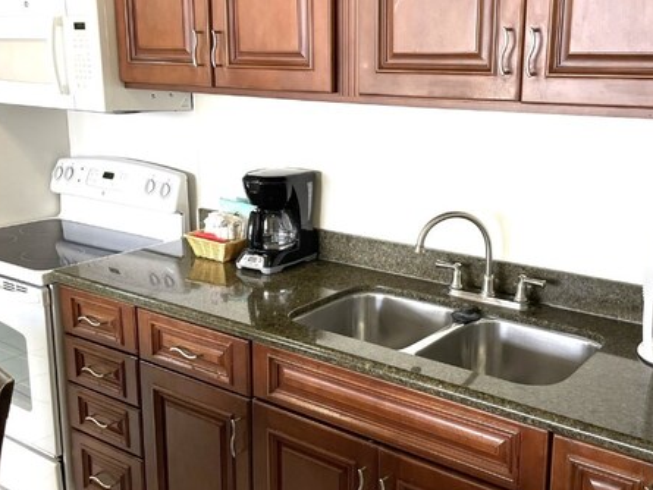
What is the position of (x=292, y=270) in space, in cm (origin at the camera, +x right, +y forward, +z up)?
(-11, 248, -8)

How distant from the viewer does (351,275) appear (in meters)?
2.43

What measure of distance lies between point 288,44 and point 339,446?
1.06m

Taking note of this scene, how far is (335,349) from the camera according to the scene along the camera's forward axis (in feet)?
6.04

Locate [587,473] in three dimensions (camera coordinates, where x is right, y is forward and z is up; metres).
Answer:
(0.50, 1.50, -0.44)

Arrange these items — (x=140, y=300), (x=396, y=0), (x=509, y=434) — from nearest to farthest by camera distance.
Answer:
(x=509, y=434), (x=396, y=0), (x=140, y=300)

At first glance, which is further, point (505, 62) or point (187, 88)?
point (187, 88)

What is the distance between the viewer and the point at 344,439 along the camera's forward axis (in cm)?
187

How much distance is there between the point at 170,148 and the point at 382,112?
0.98 meters

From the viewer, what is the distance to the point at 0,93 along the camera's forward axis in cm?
294

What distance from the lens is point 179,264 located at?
259 centimetres

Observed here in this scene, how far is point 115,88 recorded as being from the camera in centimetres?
263

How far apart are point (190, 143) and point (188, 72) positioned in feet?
1.78

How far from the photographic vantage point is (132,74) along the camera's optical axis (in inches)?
101

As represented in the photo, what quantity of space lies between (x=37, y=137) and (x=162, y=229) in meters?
0.77

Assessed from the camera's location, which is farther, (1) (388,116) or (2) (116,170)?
(2) (116,170)

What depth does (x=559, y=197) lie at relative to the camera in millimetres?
2054

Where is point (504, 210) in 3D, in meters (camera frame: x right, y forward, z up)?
(0.50, 2.17, 0.10)

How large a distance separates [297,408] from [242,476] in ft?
1.04

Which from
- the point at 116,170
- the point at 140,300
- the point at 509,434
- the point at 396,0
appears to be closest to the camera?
the point at 509,434

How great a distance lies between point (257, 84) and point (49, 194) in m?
1.54

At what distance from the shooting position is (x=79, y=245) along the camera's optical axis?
2916 mm

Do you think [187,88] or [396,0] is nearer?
[396,0]
